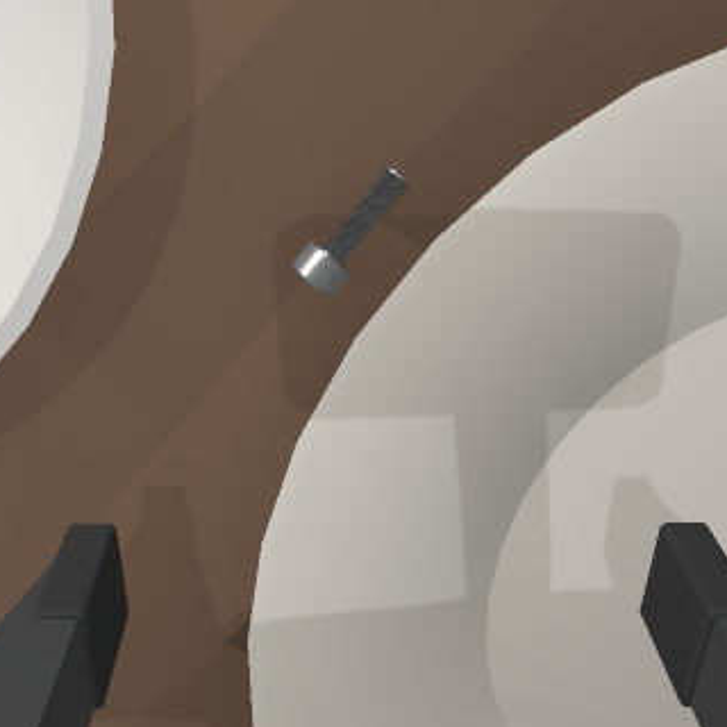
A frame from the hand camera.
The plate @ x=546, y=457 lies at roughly 7 inches from the camera.
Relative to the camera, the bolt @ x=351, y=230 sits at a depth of 6 inches.
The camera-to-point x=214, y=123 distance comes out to 6 inches.
